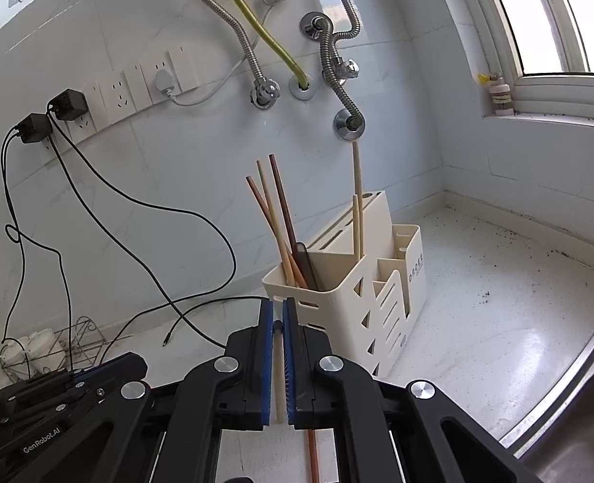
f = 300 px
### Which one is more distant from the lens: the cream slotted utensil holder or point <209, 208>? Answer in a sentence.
Point <209, 208>, it's more distant.

